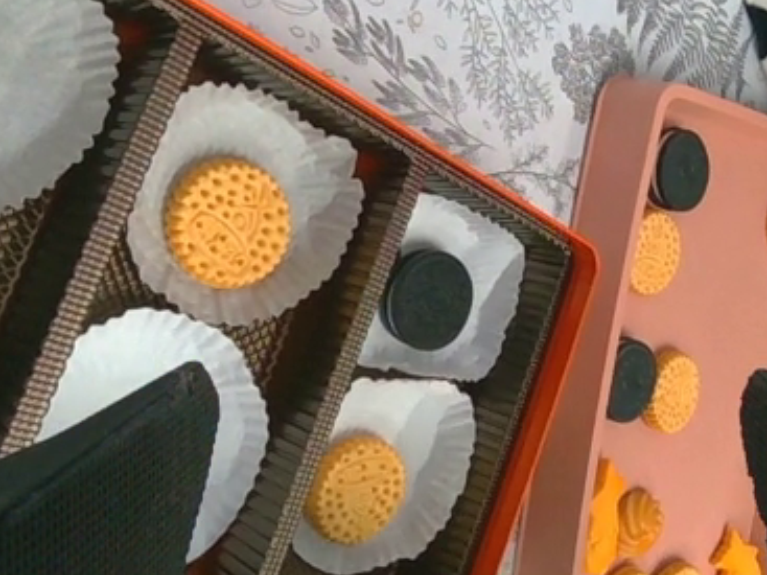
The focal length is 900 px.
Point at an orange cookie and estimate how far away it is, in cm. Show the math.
Pixel: (226, 214)
Edge pixels: (227, 157), (227, 287)
Size in the image = 287 - 157 = 130 px
True size ~ 4.8 cm
Depth = focal length * true size / size in the image = 900 * 4.8 / 130 = 33.2 cm
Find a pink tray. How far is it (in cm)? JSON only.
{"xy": [738, 306], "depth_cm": 58.3}
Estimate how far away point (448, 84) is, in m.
0.419
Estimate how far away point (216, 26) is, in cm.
28.8
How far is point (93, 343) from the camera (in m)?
0.304
